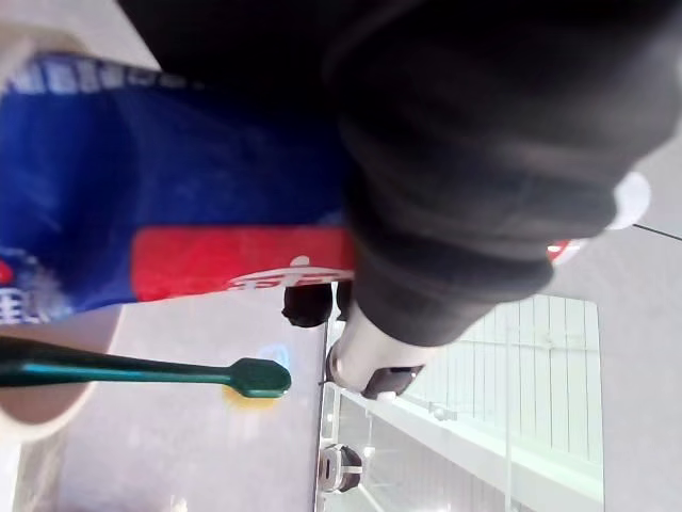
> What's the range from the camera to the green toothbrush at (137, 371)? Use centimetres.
10.5 centimetres
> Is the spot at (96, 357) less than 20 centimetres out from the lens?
Yep
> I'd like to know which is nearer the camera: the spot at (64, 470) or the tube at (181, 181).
The tube at (181, 181)
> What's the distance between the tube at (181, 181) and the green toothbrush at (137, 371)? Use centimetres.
7.2 centimetres
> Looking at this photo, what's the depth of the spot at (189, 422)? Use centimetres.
36.4 centimetres
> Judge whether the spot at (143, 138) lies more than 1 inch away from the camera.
Yep
